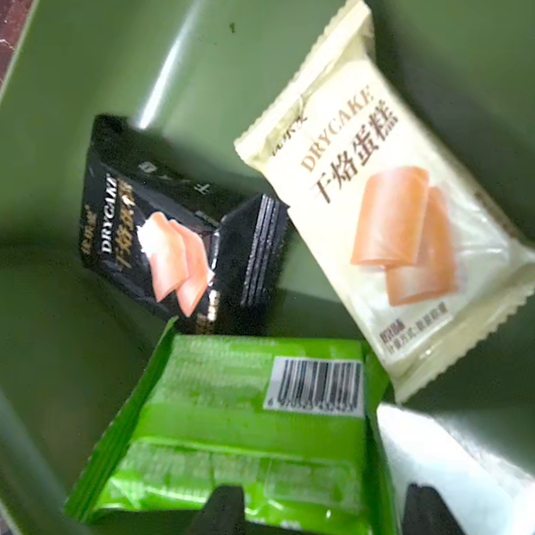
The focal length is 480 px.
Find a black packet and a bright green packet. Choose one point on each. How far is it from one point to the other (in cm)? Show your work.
Black packet: pixel (167, 231), depth: about 14.6 cm
Bright green packet: pixel (241, 429), depth: about 11.8 cm
Difference across the image: about 5.4 cm
Depth difference = 14.6 - 11.8 = 2.8 cm
Total distance = sqrt(difference across the image^2 + depth difference^2) = sqrt(5.4^2 + 2.8^2) = 6.1 cm
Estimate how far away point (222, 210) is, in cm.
14.0
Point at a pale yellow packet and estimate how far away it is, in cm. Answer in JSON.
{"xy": [394, 217], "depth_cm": 12.0}
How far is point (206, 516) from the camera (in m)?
0.08
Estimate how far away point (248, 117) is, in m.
0.15
